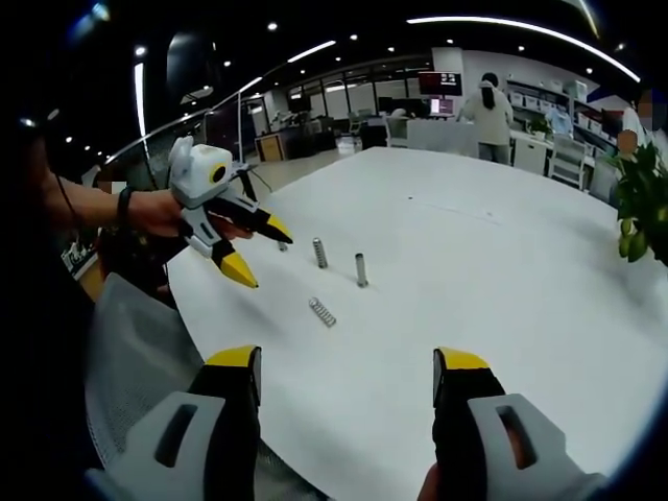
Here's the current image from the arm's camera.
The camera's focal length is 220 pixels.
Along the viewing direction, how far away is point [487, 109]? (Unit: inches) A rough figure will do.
approx. 60 in
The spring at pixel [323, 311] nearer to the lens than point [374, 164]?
yes
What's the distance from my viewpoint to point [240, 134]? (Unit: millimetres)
approx. 519 mm
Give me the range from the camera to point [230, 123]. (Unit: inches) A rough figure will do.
approx. 21 in
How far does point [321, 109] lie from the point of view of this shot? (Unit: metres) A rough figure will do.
approx. 5.03 m
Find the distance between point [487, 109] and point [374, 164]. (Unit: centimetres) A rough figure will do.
approx. 187 cm
